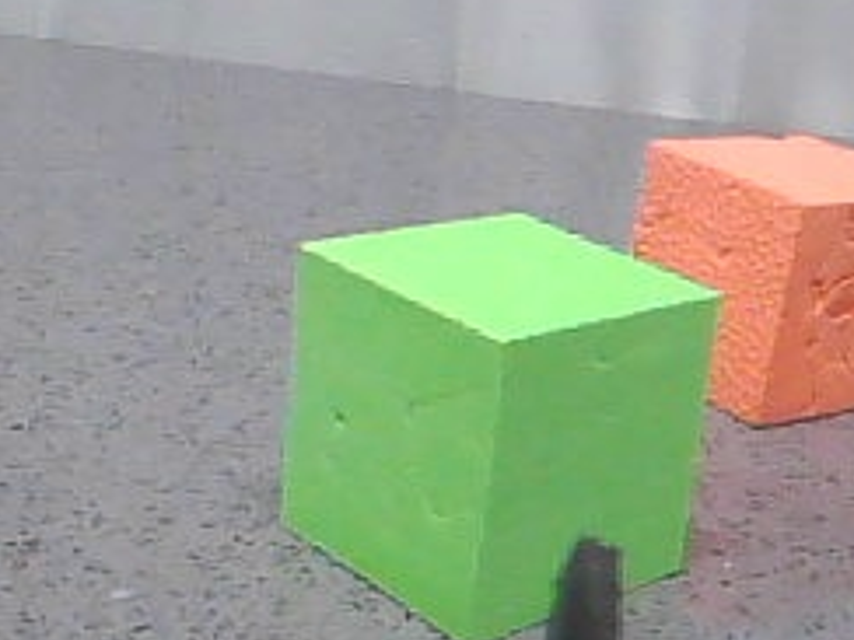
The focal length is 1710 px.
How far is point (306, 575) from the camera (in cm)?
33.7
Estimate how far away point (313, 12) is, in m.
0.767
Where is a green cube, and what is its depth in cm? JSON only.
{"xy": [498, 372], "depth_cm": 30.0}
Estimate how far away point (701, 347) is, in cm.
33.7
